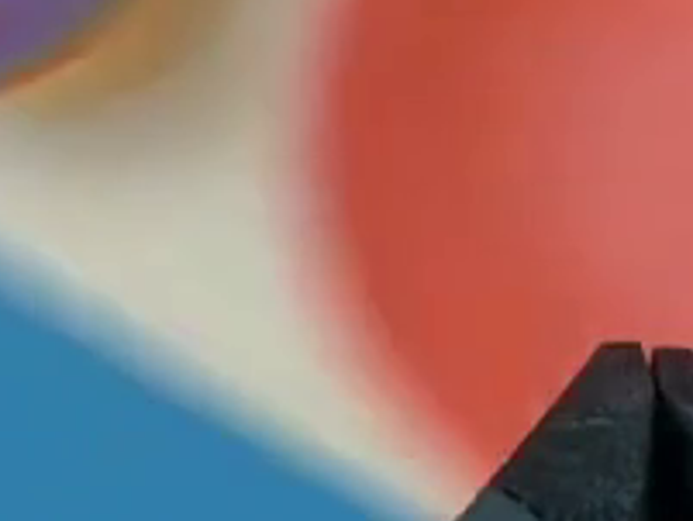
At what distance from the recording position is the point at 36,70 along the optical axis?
0.258 metres

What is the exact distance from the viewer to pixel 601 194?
231 millimetres

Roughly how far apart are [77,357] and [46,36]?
22.6 cm

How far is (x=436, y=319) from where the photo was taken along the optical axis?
219 millimetres

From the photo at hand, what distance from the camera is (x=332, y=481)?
1.400 feet

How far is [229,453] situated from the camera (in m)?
0.440

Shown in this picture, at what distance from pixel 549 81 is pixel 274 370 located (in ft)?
0.339

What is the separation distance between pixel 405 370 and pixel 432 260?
0.085ft

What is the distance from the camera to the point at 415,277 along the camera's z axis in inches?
8.71

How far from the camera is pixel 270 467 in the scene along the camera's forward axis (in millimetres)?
435

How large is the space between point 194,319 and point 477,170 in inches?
3.71

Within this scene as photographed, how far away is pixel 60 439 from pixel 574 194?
0.289 meters

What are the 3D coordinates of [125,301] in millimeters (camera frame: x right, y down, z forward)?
(-54, 10, 297)

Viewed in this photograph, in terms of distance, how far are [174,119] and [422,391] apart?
122 mm

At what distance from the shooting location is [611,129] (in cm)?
23.0

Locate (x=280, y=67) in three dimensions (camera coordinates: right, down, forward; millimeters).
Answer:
(-16, -50, 291)

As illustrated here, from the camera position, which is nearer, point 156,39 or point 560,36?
point 560,36

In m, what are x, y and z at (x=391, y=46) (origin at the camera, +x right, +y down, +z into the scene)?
(0.010, -0.042, 0.220)

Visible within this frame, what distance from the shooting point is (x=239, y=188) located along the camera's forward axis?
290mm
